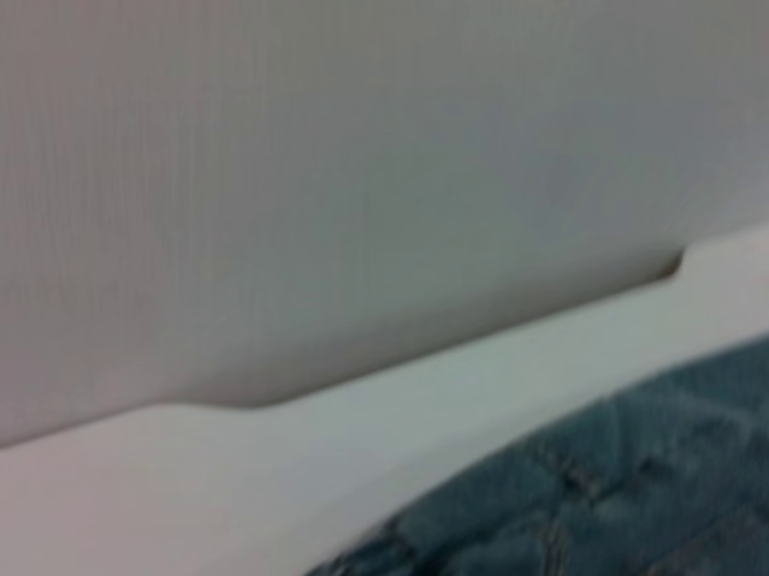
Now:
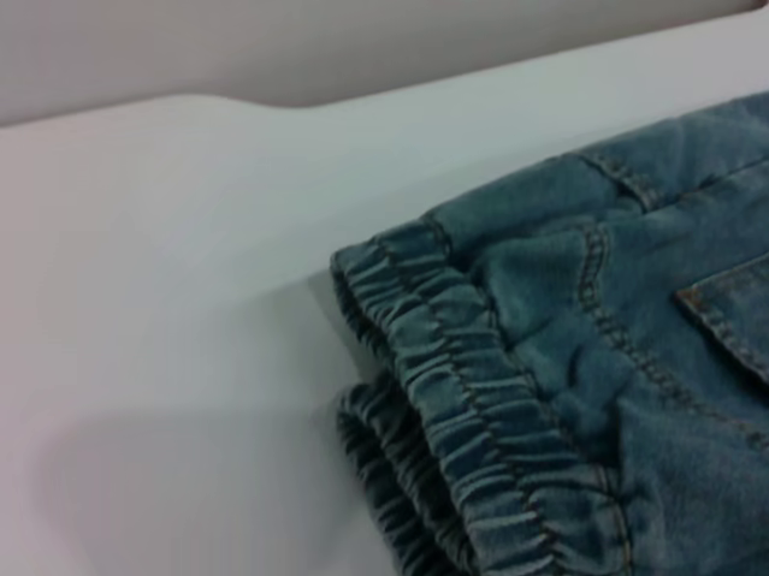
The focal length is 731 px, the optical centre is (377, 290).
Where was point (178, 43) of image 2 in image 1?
[144, 362]
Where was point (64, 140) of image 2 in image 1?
[29, 466]
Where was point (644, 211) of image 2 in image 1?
[592, 502]
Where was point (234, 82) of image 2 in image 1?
[195, 387]
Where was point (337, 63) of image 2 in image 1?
[292, 358]
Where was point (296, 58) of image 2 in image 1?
[254, 359]
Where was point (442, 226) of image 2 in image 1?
[404, 539]
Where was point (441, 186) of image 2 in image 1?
[396, 475]
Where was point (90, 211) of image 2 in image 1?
[53, 541]
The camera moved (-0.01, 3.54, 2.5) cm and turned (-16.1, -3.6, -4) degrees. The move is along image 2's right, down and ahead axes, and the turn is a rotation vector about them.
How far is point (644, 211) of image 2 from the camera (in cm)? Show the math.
In image 1: (592, 502)
Lens distortion: small
Corrected for the turn = (592, 502) rotated by (16.1, 3.6, 4) degrees = (625, 309)
Shift in y = 309 − 211 = 98 px
Pixels from centre = 309 − 290 = 19 px
Depth = (focal length × move down − pixels from centre × move ahead) ÷ shift = (731 × 3.54 − 19 × 2.5) ÷ 98 = (2587.74 − 47.5) ÷ 98 = 2540.24 ÷ 98 = 25.9 cm
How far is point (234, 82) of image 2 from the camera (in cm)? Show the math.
In image 1: (195, 387)
Lens distortion: small
Corrected for the turn = (195, 387) rotated by (16.1, 3.6, 4) degrees = (244, 169)
Shift in y = 169 − 82 = 87 px
Pixels from centre = 169 − 290 = -121 px
Depth = (focal length × move down − pixels from centre × move ahead) ÷ shift = (731 × 3.54 − (-121) × 2.5) ÷ 87 = (2587.74 − (-302.5)) ÷ 87 = 2890.24 ÷ 87 = 33.2 cm
